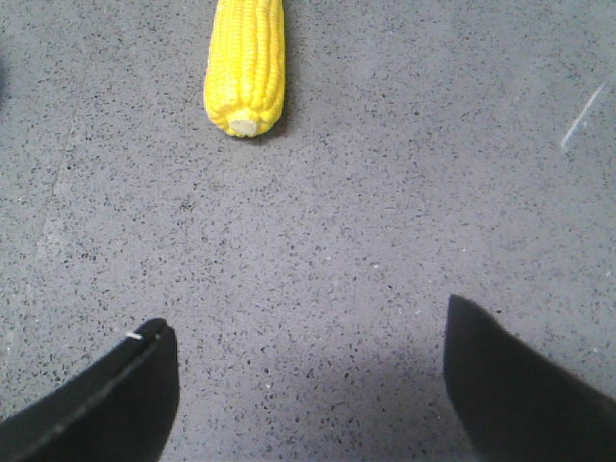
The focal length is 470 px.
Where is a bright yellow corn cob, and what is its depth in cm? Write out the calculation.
Position in the image: (244, 76)
Endpoints: (208, 68), (284, 68)
Apparent span = 284 - 208 = 76 px
Actual span ~ 4.9 cm
Depth = focal length * actual span / apparent span = 470 * 4.9 / 76 = 30.3 cm
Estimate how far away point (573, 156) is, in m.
0.317
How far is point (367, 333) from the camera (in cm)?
25.9
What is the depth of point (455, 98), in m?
0.340
